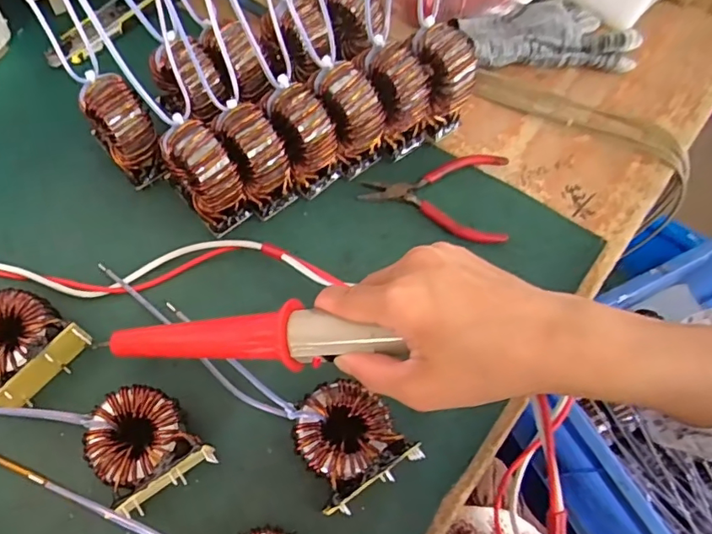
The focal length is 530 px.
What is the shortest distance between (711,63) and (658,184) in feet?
0.424

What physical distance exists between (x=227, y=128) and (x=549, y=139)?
0.284 m

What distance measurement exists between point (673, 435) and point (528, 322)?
119 millimetres

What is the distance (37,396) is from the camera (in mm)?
360

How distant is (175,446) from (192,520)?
0.059 metres

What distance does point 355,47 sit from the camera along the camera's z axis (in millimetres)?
487

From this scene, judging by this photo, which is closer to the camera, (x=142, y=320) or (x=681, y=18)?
(x=142, y=320)

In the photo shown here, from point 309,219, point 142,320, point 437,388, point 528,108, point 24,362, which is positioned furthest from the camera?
point 528,108

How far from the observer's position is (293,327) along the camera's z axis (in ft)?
1.049

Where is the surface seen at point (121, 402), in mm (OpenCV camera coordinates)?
(-161, 93, 337)

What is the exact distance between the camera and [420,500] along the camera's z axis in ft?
1.216

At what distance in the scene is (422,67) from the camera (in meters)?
0.450

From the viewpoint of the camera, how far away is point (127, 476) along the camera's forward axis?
12.55 inches

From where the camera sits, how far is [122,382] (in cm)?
37.9

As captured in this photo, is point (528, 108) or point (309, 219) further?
point (528, 108)

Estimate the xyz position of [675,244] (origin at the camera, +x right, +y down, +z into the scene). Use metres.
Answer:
(0.573, -0.033, 1.098)

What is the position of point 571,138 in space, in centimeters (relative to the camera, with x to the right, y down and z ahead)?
(18.1, -10.8, 51.2)

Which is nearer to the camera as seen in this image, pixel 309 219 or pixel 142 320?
pixel 142 320

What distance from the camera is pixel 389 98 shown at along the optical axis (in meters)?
0.440

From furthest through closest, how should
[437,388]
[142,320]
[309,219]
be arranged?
[309,219] > [142,320] > [437,388]

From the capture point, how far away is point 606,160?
504mm

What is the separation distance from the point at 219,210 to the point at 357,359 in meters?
0.189

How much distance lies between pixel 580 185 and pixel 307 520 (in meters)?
0.355
